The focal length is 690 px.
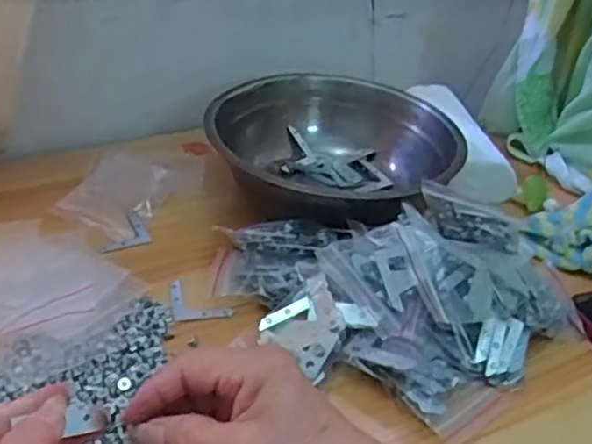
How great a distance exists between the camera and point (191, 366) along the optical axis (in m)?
0.318

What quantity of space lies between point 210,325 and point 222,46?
335mm

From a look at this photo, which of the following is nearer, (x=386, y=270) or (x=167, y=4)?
(x=386, y=270)

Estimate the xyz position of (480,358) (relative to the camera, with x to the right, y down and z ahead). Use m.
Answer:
(0.118, 0.087, 0.444)

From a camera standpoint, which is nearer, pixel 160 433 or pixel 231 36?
pixel 160 433

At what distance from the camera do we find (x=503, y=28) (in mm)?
805

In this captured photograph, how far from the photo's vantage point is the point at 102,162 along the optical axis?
24.82 inches

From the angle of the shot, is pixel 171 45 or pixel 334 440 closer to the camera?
pixel 334 440

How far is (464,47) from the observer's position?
81.6 cm

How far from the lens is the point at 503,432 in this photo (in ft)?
1.410

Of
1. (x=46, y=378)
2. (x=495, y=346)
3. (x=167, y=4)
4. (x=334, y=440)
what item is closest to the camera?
(x=334, y=440)

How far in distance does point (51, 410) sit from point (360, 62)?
56.2cm

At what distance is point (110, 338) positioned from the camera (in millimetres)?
438

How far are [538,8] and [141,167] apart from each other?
397 millimetres

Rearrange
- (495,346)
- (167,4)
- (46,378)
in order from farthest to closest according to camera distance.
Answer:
(167,4) > (495,346) > (46,378)

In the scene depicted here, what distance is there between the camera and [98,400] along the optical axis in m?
0.399

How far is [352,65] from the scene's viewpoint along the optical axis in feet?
2.515

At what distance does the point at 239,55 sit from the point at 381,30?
6.61 inches

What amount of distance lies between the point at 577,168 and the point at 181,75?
0.400 m

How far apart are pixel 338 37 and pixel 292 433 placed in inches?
20.94

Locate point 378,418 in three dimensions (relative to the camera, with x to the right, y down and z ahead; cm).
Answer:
(5.2, 12.4, 43.7)

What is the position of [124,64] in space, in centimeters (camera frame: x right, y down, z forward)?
(-16.1, -14.8, 65.2)

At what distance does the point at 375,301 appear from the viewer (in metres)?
0.451
